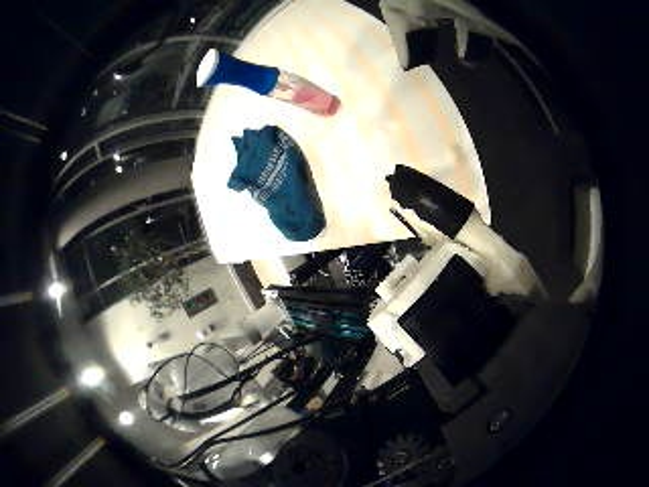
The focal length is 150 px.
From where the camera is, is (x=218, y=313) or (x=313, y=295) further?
(x=218, y=313)

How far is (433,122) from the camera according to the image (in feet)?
0.562

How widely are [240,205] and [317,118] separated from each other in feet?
1.589

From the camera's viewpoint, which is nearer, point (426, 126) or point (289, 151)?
point (426, 126)

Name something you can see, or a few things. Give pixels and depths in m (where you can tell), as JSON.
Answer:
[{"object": "teal cloth", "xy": [278, 179], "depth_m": 0.377}, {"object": "white table", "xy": [386, 122], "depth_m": 0.216}, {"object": "spray bottle", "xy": [268, 82]}]

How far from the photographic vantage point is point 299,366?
45.8 centimetres

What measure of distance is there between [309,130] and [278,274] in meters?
1.205

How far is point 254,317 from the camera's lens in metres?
0.458

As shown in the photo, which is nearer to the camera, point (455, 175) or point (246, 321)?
point (455, 175)

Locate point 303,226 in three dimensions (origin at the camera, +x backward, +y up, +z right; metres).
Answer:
(-0.339, 0.028, -0.042)

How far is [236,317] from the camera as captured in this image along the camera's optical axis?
2.805 m

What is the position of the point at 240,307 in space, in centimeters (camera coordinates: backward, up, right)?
(-293.3, -148.1, -177.3)

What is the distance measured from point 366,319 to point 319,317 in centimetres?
14.7

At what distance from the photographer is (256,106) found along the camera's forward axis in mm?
382

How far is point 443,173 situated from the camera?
19.3 centimetres

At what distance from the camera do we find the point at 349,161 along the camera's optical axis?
28.3cm

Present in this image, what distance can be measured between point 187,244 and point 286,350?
3.322 meters

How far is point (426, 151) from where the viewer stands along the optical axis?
196mm
